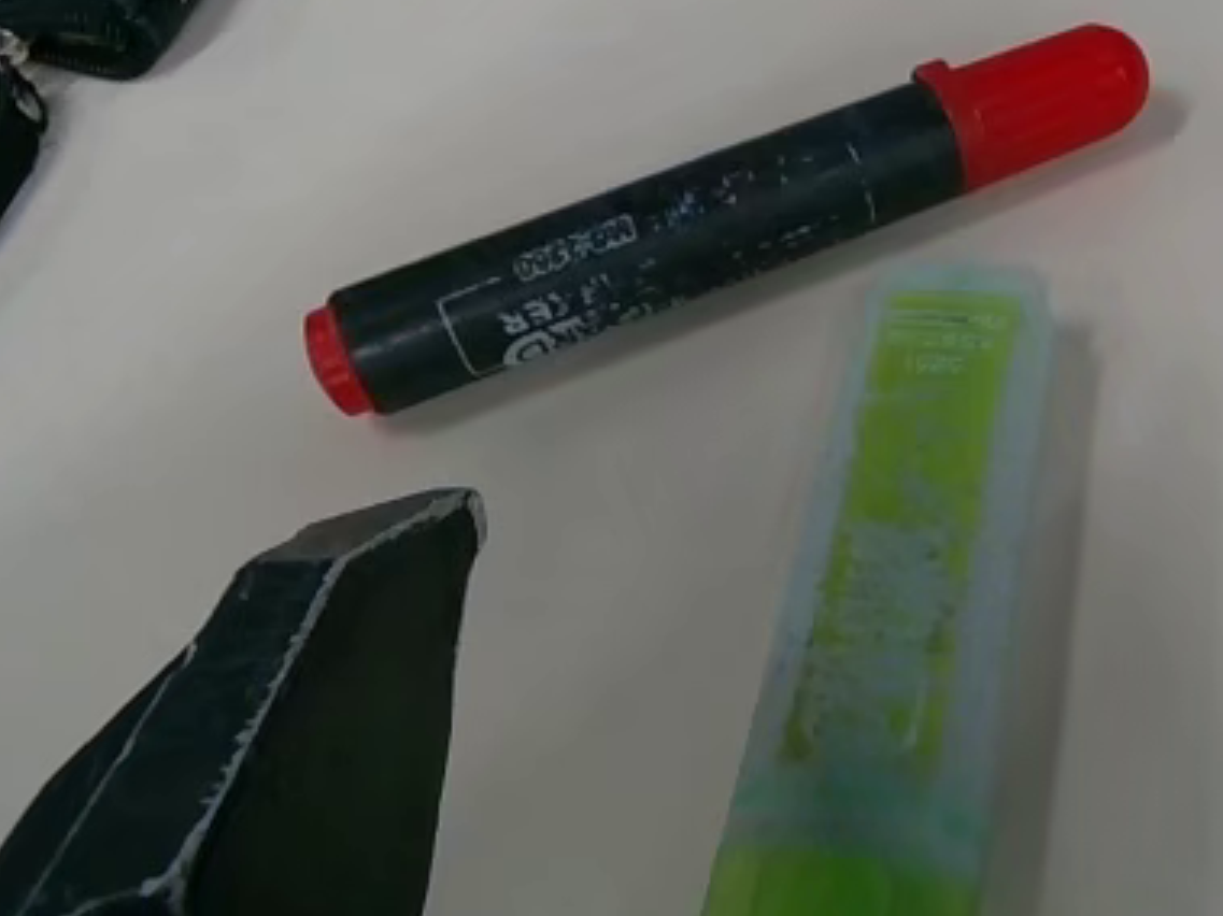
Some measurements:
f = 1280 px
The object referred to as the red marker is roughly 126 millimetres long.
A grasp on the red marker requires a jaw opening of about 19 millimetres.
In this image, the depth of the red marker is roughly 173 millimetres.
